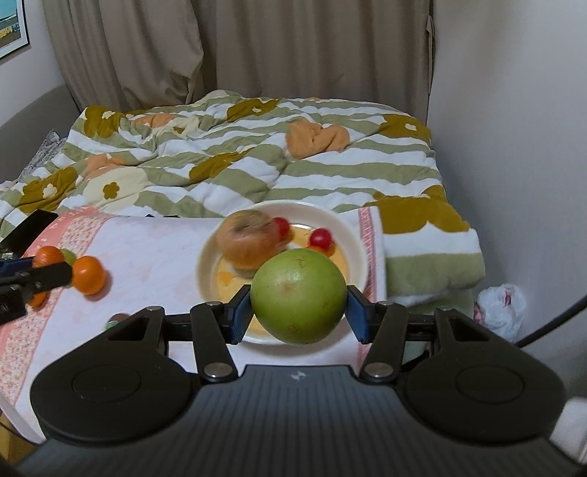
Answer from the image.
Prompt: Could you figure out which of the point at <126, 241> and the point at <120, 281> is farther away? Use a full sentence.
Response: From the camera's viewpoint, the farther of the point at <126, 241> and the point at <120, 281> is the point at <126, 241>.

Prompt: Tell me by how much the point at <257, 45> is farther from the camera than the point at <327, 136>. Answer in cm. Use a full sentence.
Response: Along the optical axis, the point at <257, 45> is offset behind the point at <327, 136> by 26.1 centimeters.

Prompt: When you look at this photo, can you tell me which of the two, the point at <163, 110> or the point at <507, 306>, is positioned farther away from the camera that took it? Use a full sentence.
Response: Between the point at <163, 110> and the point at <507, 306>, the object deeper in the scene is the point at <163, 110>.

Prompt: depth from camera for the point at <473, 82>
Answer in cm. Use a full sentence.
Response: The point at <473, 82> is at a depth of 66.8 centimeters.

